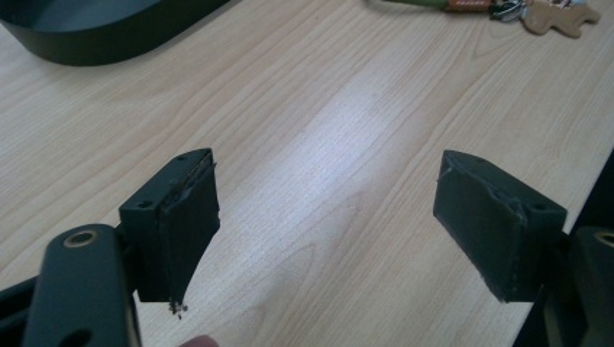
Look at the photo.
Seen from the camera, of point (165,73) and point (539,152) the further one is point (165,73).
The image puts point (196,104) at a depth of 210 mm.
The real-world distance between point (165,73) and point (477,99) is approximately 216 mm.
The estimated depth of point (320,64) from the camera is 225 mm.
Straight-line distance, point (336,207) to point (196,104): 117 mm.
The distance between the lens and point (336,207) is 177 mm.
